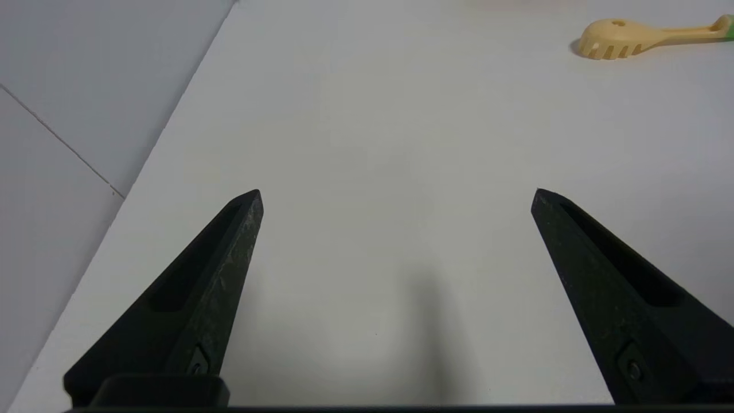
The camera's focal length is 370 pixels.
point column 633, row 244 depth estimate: 20 cm.
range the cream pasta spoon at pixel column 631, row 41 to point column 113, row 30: 44 cm.
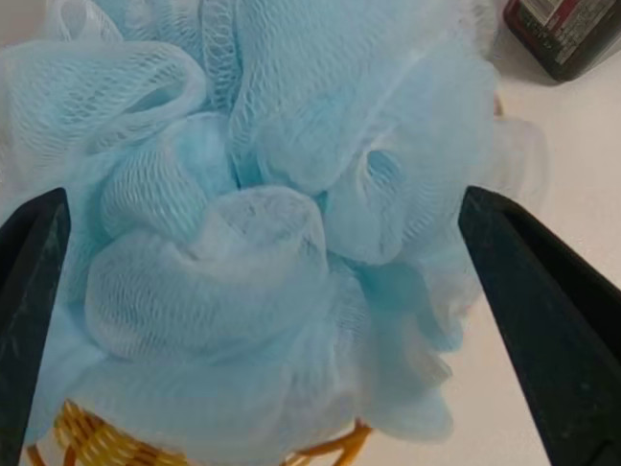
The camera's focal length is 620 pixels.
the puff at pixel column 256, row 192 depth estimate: 12 cm.
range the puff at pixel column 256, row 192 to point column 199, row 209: 1 cm.
